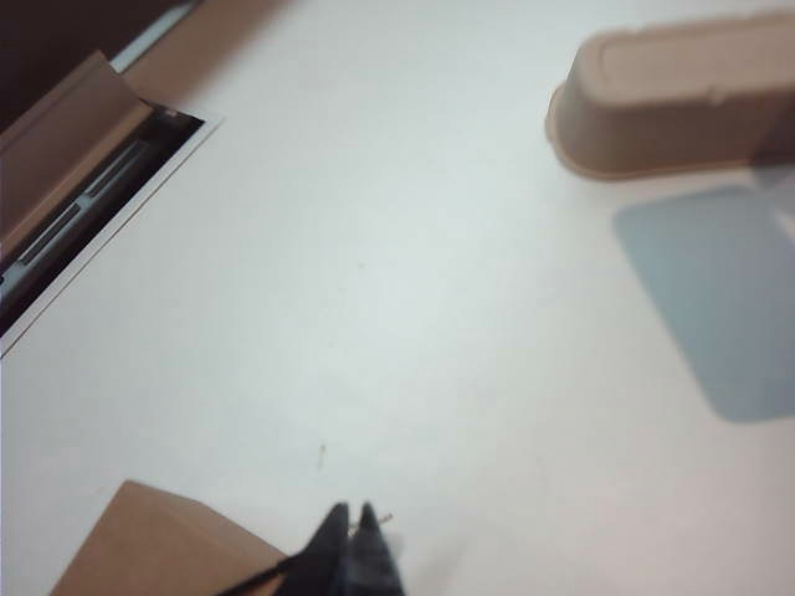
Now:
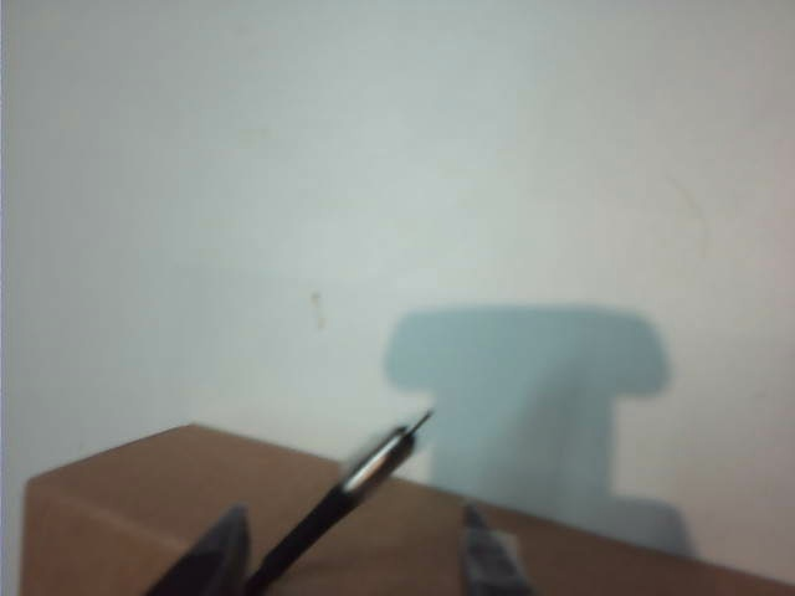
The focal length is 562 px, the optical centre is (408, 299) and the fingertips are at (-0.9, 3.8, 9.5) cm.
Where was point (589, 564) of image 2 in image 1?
out of view
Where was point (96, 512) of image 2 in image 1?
[172, 513]
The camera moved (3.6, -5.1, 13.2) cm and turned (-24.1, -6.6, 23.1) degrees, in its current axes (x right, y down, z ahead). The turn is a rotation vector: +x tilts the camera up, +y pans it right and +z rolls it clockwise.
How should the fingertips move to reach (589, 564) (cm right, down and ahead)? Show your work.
Same point in image 1: out of view, so can't triangulate
Estimated depth ≈ 14.8 cm
Right of the camera = (x - centre x) · depth / focal length = (589 - 408) · 14.8 / 562 = 4.8 cm
Down from the camera = (y - centre y) · depth / focal length = (564 - 299) · 14.8 / 562 = 7.0 cm
Offset = (right, down, depth) - fingertips = (4.8, 7.0, 14.8) - (-0.9, 3.8, 9.5) = (5.7, 3.2, 5.3) cm
Between the fingers? no
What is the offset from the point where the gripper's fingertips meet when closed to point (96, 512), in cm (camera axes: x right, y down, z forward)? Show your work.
Same point in image 1: (172, 513)
Lens distortion: small
Corrected for the turn = (172, 513) rotated by (24.1, 6.6, -23.1) degrees = (306, 323)
Shift in x = 306 - 96 = 210 px
Pixels from centre = 306 - 408 = -102 px
Depth = (focal length · move right - pixels from centre · move ahead) / shift = (562 · 3.6 - (-102) · 13.2) / 210 = (2023.2 - (-1346.4)) / 210 = 3369.6 / 210 = 16.0 cm
Right of the camera = (x - centre x) · depth / focal length = (96 - 408) · 16.0 / 562 = -8.9 cm
Down from the camera = (y - centre y) · depth / focal length = (512 - 299) · 16.0 / 562 = 6.1 cm
Offset = (right, down, depth) - fingertips = (-8.9, 6.1, 16.0) - (-0.9, 3.8, 9.5) = (-8.0, 2.3, 6.5) cm
Between the fingers? no
